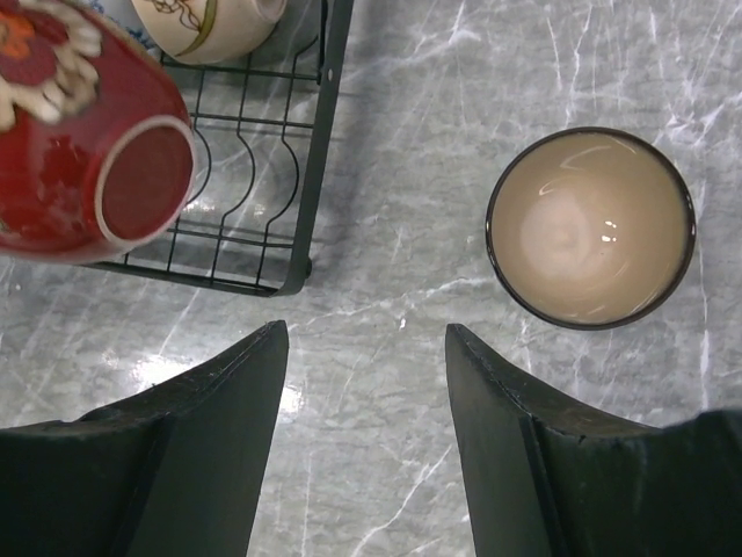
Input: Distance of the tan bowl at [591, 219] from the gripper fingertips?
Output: 24.7 cm
